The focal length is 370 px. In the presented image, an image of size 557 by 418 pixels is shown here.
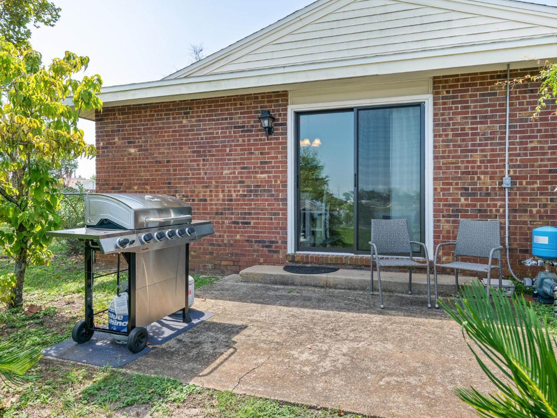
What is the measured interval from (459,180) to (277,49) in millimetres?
3516

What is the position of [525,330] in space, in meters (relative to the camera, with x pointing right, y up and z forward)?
(0.44, -0.22, 0.65)

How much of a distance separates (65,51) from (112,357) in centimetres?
296

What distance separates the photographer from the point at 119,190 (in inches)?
260

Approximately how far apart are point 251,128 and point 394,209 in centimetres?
248

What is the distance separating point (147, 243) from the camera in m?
2.80

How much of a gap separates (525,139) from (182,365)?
4611mm

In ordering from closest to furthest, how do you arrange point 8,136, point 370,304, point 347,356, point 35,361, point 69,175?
point 35,361 < point 347,356 < point 8,136 < point 370,304 < point 69,175

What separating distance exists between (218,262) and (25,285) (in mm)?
2590

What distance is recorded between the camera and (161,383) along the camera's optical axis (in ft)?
7.79

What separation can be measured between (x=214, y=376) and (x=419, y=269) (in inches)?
136

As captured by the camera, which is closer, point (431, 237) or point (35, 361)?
point (35, 361)

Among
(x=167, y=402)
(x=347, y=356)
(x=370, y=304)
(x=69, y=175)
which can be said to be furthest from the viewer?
(x=69, y=175)

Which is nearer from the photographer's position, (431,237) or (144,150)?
(431,237)

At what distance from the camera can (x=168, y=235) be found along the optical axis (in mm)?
3024

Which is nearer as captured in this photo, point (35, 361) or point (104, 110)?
point (35, 361)

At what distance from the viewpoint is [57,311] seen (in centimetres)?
396

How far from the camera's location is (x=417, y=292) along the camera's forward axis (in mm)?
4482

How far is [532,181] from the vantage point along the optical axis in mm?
4474

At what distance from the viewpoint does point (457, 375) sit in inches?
95.3

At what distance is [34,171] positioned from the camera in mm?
3531

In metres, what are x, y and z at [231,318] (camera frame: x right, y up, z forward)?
(-0.45, -1.07, 3.65)

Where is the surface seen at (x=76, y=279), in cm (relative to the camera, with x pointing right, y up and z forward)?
(-291, -102, 548)
